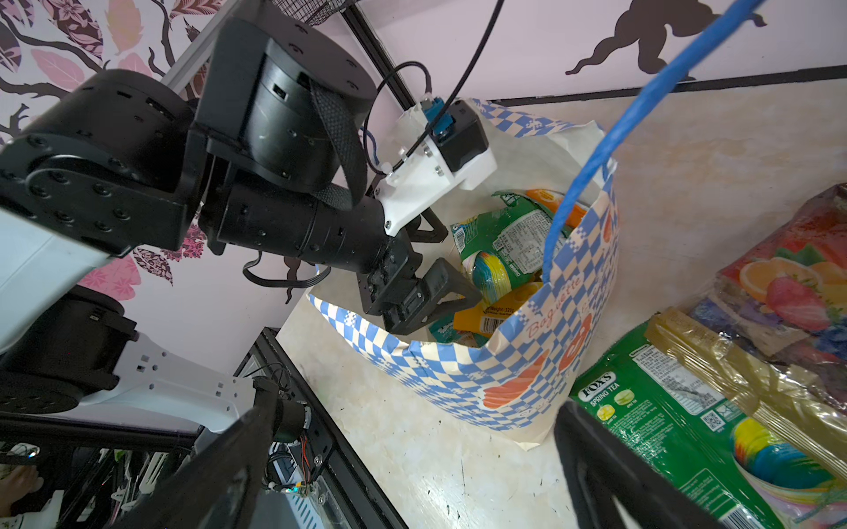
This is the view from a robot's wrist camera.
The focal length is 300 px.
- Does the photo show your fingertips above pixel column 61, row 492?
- Yes.
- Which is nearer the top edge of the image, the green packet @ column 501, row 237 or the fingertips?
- The green packet @ column 501, row 237.
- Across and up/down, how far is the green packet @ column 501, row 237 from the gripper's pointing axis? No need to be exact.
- Right: 11 cm / down: 6 cm.
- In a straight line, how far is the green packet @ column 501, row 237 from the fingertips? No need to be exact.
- Approximately 30 cm.
